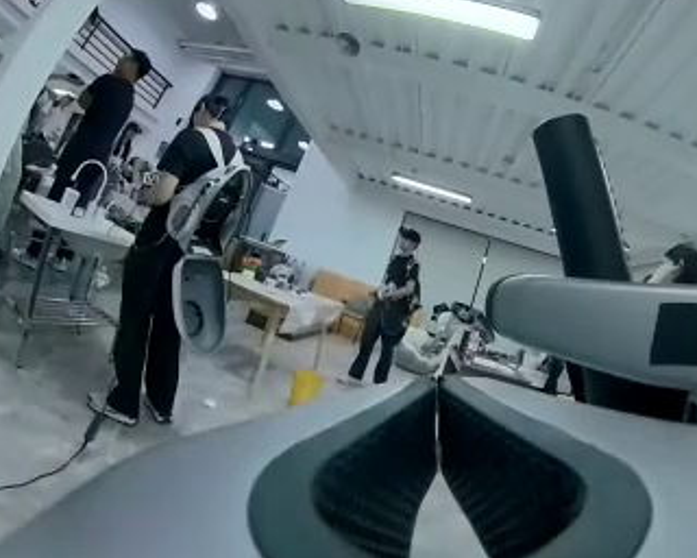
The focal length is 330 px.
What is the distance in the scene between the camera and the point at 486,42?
1.80 m

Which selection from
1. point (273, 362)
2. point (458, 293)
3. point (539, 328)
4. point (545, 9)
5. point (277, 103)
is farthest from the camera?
point (277, 103)

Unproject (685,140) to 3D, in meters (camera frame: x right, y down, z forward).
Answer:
(2.715, -1.054, 1.633)

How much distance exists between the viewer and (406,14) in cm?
186.3

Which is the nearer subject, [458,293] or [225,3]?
[225,3]

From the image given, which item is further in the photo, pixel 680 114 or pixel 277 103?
pixel 277 103

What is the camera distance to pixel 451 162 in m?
4.01

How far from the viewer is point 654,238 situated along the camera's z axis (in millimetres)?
3324

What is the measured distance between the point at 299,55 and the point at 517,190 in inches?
124.02

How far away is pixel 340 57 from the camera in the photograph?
2.52 meters

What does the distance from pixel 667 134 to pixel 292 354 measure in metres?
4.35

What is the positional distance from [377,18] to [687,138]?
276.0cm

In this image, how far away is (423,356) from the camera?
15.184ft

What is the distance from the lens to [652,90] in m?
1.41

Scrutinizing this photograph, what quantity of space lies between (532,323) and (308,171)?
18.722ft

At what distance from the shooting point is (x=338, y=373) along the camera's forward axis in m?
3.72

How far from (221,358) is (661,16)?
13.368 ft

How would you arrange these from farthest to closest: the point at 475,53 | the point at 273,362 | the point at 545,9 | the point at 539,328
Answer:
the point at 273,362 > the point at 475,53 > the point at 545,9 > the point at 539,328

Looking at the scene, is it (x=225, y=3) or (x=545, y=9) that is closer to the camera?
(x=545, y=9)

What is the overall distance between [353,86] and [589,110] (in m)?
2.34

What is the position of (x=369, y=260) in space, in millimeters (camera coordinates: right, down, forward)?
(322, -290, 5291)

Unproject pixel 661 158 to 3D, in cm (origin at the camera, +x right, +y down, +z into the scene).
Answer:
(248.1, -90.4, 175.7)

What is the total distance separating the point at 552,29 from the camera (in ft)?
4.67
